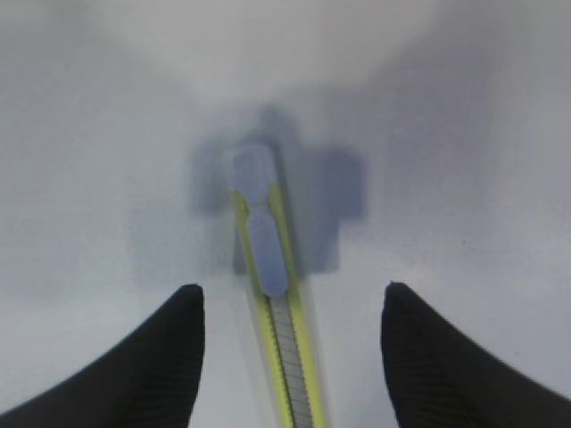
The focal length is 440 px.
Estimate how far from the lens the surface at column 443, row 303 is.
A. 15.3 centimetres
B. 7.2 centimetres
A.
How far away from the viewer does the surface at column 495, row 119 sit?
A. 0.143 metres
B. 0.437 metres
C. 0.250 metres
A.
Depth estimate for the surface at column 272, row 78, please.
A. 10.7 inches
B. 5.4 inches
B.
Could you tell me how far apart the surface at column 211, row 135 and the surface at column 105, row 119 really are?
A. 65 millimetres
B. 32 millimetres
B.
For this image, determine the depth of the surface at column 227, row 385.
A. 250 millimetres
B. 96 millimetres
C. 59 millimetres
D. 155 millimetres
D.
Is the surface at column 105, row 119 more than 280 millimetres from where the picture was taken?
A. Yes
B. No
B.
